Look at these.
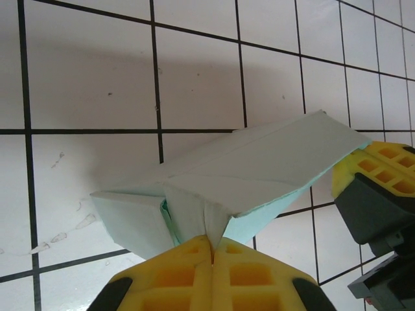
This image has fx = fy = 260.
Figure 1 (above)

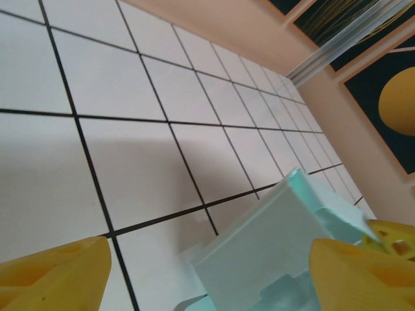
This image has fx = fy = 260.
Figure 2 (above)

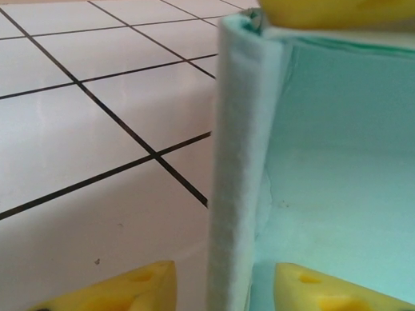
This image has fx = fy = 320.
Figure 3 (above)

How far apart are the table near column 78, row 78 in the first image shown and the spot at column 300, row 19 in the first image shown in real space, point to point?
About 29.3cm, straight-line.
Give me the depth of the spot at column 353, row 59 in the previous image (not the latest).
Roughly 74.5cm.
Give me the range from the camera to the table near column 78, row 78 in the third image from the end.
It's roughly 20.2cm from the lens.
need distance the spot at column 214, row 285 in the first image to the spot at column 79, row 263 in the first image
approx 17.4cm
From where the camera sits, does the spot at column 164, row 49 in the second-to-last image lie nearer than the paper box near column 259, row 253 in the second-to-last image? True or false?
false
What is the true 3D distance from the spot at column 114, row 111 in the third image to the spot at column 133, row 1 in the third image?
It's about 27.6cm.
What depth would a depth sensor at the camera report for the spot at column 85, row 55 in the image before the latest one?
Roughly 24.8cm from the viewpoint.
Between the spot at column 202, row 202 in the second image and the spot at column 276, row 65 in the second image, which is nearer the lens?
The spot at column 202, row 202 in the second image is nearer.
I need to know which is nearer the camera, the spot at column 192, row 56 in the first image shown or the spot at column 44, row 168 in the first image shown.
Closer: the spot at column 44, row 168 in the first image shown
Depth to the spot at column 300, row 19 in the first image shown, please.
Depth: 34.0cm.
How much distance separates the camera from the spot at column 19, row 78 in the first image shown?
18.3cm from the camera.
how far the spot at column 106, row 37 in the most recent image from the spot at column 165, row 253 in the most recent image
~25.0cm
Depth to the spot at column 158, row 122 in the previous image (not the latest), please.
Around 27.2cm.
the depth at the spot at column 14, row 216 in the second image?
Roughly 14.6cm from the viewpoint.
